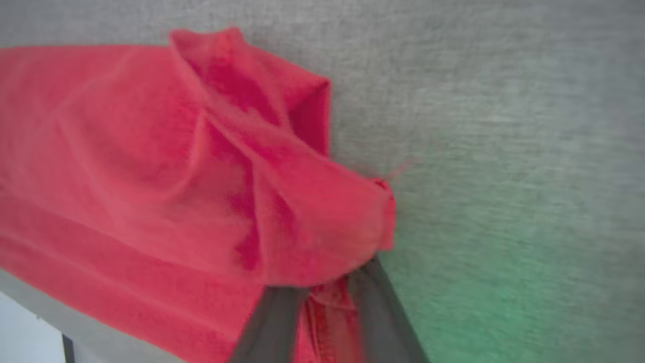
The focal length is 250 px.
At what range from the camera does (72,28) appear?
119 millimetres

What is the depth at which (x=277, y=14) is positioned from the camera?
0.09 m

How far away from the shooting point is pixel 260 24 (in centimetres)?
8.8
